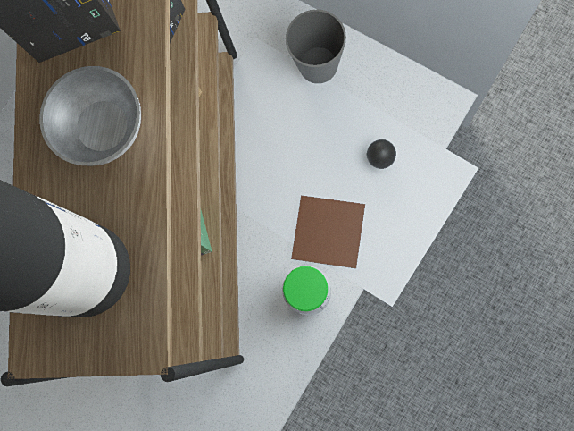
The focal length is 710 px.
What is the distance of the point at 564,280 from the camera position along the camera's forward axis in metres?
1.868

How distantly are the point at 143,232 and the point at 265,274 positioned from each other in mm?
446

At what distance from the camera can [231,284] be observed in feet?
3.533

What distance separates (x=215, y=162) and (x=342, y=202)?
0.761 feet

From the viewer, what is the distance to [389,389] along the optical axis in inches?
73.11

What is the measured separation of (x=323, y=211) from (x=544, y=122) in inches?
43.05

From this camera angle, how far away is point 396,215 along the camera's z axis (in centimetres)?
109.0

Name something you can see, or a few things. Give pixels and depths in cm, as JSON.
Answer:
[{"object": "bowl", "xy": [90, 116], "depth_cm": 68.3}, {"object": "tile", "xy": [328, 232], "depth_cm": 109.1}, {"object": "cup", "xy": [316, 44], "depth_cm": 113.3}, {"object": "jar", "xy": [306, 290], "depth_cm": 98.6}]

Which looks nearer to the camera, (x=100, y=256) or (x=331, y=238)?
(x=100, y=256)

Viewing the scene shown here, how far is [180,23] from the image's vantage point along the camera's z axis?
33.45 inches

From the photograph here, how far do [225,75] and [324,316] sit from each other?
41.1 cm

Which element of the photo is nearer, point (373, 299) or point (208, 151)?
point (208, 151)

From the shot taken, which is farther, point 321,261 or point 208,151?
point 321,261

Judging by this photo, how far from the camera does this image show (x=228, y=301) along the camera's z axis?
1.073 m

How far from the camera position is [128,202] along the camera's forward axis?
670 mm

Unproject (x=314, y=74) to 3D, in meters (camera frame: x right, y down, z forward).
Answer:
(0.042, -0.213, 1.077)

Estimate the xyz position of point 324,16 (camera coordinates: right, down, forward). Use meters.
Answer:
(0.056, -0.294, 1.055)

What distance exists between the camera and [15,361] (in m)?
0.653
